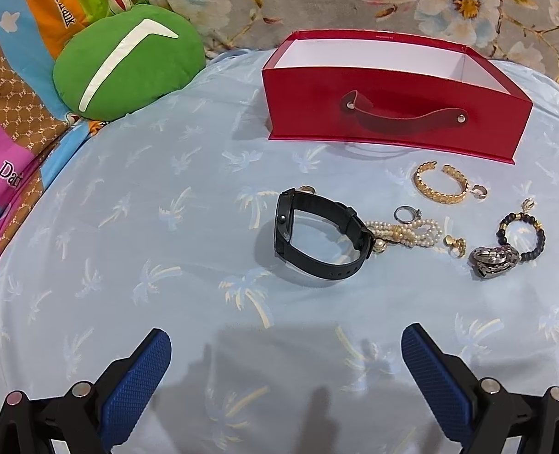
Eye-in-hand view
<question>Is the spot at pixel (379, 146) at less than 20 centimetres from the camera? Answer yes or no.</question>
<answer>no</answer>
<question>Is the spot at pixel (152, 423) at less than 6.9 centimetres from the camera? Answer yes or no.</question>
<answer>no</answer>
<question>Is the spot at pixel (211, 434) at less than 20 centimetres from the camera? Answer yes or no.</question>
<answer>yes</answer>
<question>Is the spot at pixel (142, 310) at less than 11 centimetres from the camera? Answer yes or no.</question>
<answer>no</answer>
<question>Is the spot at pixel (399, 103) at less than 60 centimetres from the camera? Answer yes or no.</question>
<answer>yes</answer>
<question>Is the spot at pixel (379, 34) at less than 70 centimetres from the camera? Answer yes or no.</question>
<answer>yes</answer>
